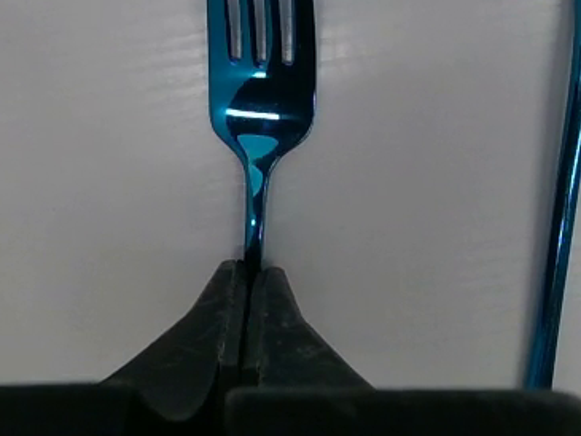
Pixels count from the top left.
Query: What distance is pixel (422,237) from the camera at (cm)? Just the number.
Result: 14.2
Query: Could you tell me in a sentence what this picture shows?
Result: A dark gripper is at the narrow neck of a shiny blue-teal fork over a pale surface, with part of another shiny blue metal item at the right edge.
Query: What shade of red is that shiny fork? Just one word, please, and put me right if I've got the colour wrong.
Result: Blue
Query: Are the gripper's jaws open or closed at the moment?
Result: Closed, or nearly so
Query: Which of pixel (64,371) or pixel (417,155) is the shorter distance from the camera?
Result: pixel (417,155)
Query: How far is pixel (444,381) from where the picture was taken (cm)? Just the number.
Result: 15.3
Query: Quick one: depth of the blue fork at (260,69) (cm)? Just the number.
Result: 13.1
